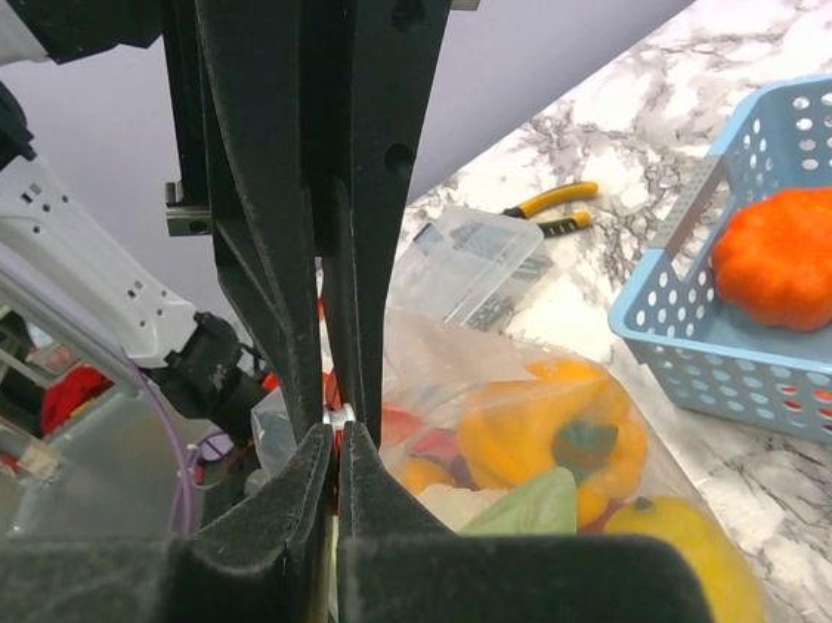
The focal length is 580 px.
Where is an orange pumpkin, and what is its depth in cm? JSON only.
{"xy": [775, 250], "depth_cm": 31.8}
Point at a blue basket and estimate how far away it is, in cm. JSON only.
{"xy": [721, 365], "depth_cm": 28.8}
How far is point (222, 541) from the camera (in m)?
0.074
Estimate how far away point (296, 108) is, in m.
0.132
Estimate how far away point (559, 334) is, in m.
0.459
